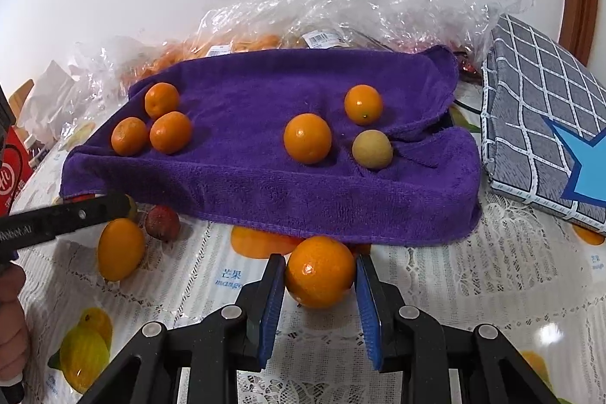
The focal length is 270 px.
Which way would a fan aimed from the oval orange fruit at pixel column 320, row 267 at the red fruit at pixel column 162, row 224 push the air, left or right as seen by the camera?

left

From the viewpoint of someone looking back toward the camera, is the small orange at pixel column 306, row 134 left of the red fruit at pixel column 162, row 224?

yes

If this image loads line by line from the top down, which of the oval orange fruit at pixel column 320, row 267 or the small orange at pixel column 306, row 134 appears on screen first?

the small orange

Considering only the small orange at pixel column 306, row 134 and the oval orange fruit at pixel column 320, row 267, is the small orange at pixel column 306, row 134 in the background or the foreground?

the background

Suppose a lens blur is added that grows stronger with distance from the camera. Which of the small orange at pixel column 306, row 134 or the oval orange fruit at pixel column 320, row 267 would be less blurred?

the oval orange fruit

